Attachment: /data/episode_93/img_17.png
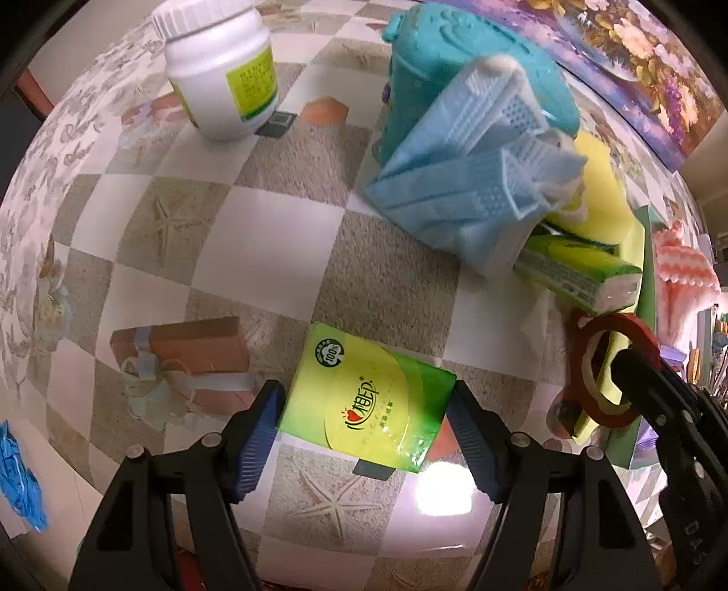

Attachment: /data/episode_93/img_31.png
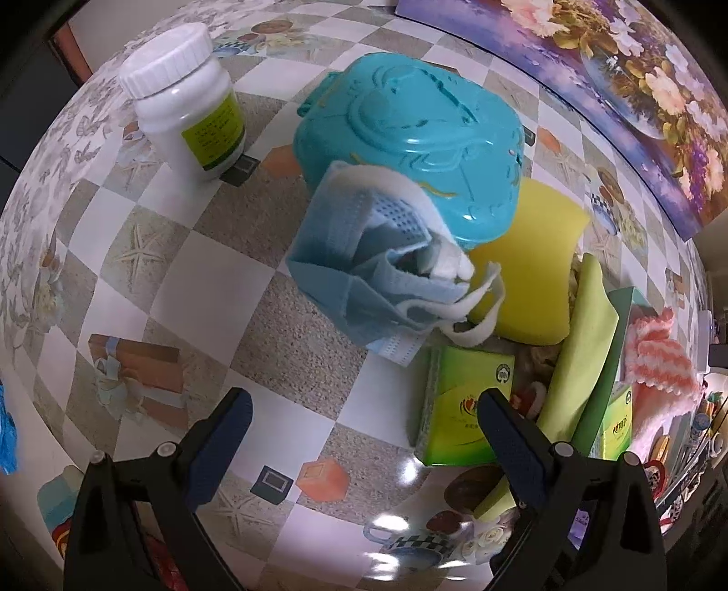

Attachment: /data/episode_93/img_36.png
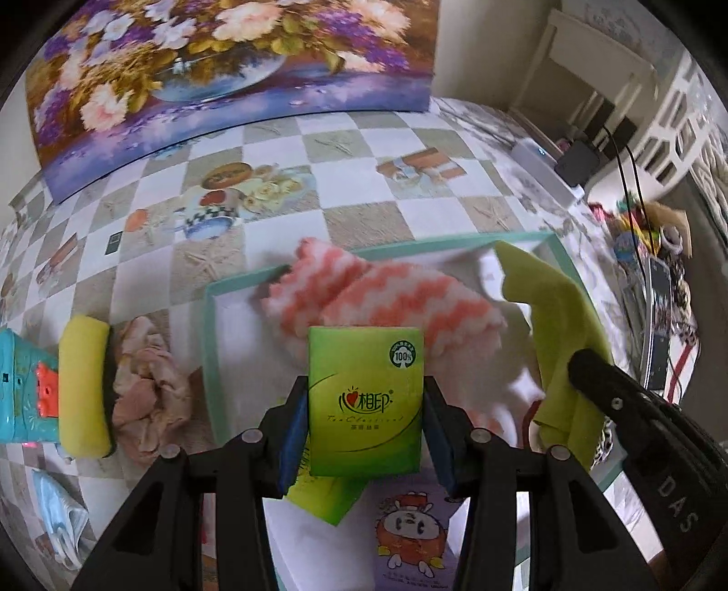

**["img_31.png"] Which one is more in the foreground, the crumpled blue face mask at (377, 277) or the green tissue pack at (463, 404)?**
the crumpled blue face mask

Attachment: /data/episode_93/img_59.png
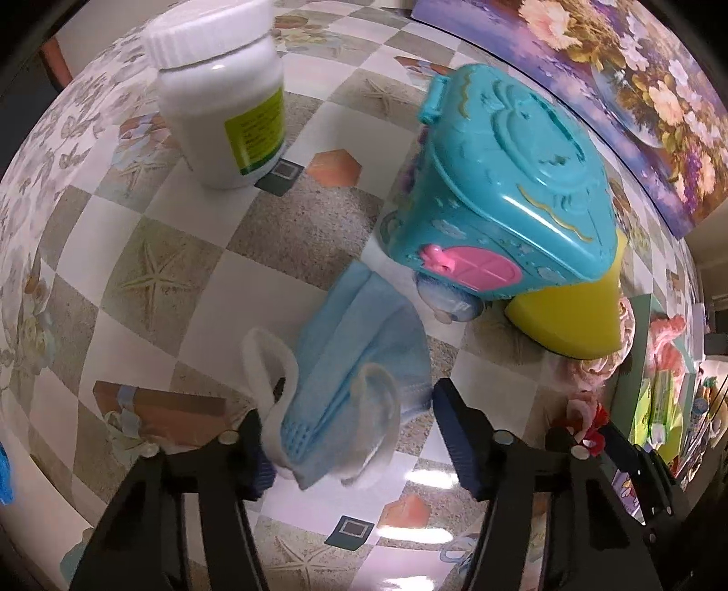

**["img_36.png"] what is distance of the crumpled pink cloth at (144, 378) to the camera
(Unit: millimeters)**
about 132 mm

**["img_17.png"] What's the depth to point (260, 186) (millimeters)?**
about 135 mm

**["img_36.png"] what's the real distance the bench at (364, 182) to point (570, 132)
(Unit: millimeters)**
about 681 mm

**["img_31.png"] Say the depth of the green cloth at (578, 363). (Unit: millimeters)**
about 133 mm

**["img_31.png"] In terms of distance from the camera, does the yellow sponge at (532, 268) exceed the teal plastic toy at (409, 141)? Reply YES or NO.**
YES

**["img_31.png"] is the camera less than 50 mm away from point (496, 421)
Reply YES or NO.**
NO

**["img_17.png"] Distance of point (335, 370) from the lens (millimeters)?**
about 103 mm

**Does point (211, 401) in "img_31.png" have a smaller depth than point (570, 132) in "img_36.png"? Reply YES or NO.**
YES

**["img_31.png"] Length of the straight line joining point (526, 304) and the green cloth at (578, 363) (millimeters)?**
about 64 mm

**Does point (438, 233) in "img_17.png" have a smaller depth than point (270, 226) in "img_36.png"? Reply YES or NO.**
YES

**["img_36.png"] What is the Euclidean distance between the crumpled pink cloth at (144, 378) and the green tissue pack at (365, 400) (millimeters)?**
about 140 mm

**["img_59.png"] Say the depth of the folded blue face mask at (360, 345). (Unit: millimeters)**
about 109 mm

